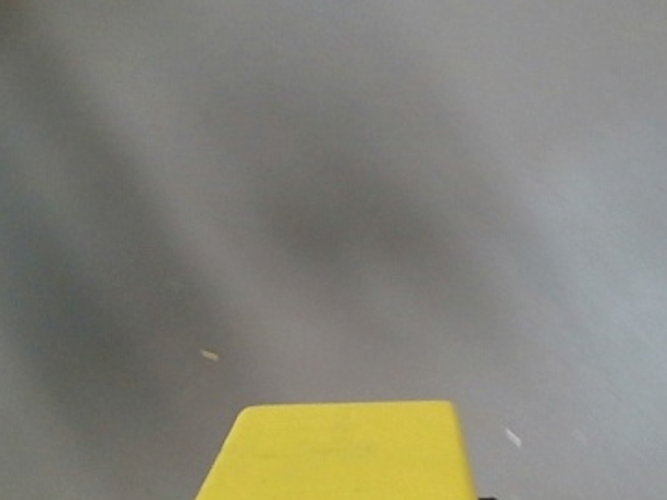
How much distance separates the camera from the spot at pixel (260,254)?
About 398 millimeters

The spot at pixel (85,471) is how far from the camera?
About 428 millimeters

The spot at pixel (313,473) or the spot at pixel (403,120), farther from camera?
The spot at pixel (403,120)

